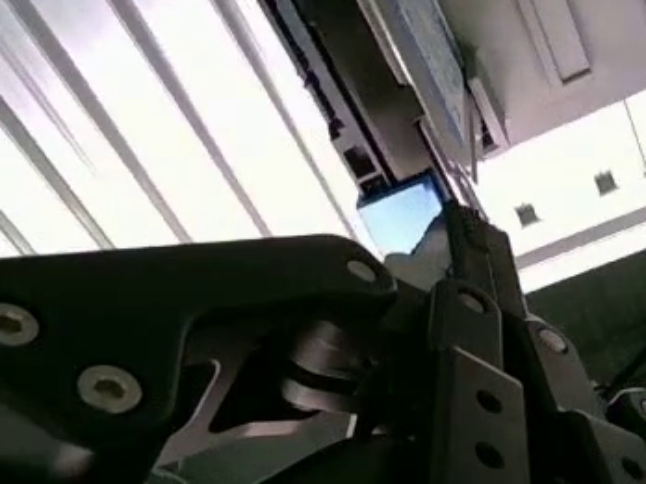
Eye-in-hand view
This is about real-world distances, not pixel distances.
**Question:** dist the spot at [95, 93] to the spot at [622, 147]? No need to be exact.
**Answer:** 24 cm

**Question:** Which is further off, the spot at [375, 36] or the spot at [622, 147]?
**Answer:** The spot at [622, 147]

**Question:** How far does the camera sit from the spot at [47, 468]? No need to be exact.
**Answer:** 7 cm

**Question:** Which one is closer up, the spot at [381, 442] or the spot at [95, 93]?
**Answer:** The spot at [381, 442]

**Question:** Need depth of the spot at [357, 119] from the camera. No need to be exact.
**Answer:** 18 cm

